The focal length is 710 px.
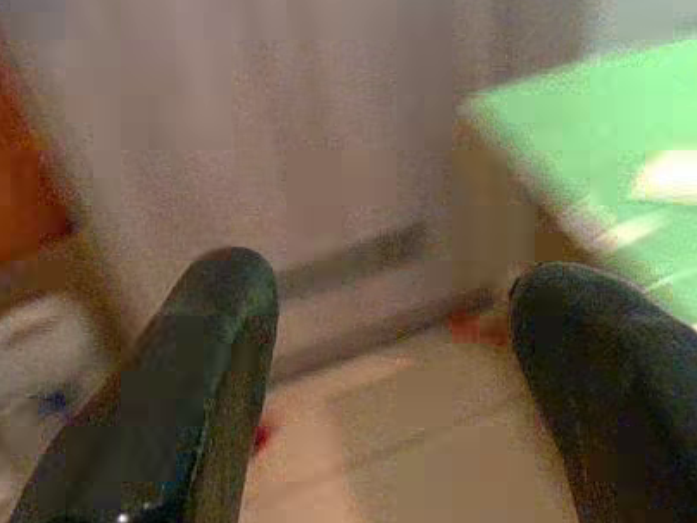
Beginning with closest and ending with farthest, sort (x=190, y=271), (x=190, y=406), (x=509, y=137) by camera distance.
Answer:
1. (x=190, y=406)
2. (x=190, y=271)
3. (x=509, y=137)

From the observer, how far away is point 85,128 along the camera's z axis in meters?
0.75

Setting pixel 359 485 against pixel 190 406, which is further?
pixel 359 485

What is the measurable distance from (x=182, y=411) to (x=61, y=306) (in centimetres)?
92.3

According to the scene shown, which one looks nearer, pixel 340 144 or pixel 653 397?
pixel 653 397

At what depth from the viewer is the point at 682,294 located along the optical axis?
46.4cm

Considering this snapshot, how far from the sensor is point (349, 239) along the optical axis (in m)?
0.94

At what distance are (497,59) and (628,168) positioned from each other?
1.120ft

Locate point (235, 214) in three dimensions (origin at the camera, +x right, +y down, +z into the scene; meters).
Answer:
(-0.139, -0.057, 0.862)

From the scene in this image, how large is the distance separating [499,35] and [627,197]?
376 millimetres

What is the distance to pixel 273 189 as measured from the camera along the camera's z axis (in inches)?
33.87

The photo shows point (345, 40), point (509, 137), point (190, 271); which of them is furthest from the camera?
point (345, 40)

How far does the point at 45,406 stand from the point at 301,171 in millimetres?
449

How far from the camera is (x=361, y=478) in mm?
949

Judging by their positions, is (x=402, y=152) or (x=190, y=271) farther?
(x=402, y=152)

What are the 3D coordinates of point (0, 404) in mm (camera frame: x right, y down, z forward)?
(-439, 180, 890)

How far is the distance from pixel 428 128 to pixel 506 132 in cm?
24.1

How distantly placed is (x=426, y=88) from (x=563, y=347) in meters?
0.80

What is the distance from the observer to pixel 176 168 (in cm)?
80.5

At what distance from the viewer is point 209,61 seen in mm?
753

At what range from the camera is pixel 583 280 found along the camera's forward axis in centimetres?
9.2

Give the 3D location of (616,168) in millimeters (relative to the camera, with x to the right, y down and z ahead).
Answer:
(221, -77, 577)

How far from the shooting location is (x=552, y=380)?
0.311ft
